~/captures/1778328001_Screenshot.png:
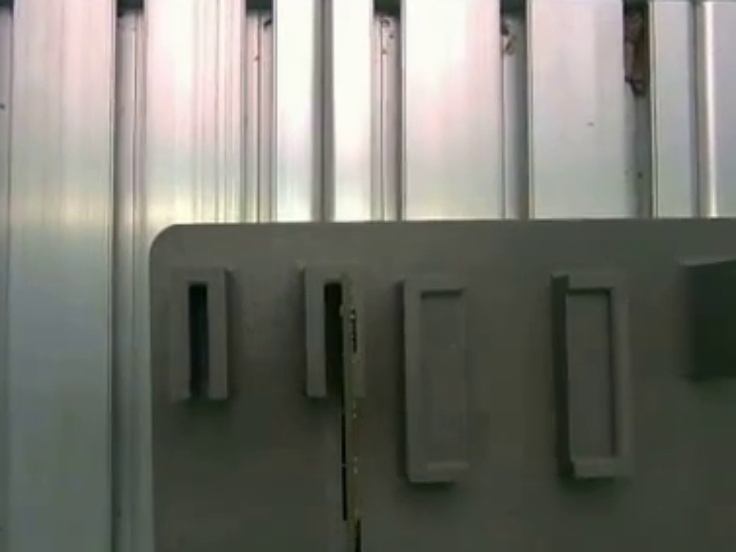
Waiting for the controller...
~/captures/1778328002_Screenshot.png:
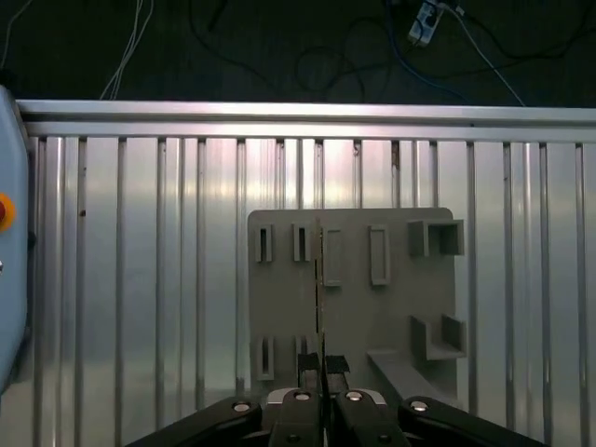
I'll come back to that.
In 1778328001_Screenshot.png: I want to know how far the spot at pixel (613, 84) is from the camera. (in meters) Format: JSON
{"value_m": 0.251}
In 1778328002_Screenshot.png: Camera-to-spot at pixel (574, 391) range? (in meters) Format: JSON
{"value_m": 0.378}
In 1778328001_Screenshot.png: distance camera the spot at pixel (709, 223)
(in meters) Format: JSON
{"value_m": 0.245}
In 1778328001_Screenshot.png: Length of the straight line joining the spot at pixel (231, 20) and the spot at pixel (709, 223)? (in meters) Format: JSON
{"value_m": 0.159}
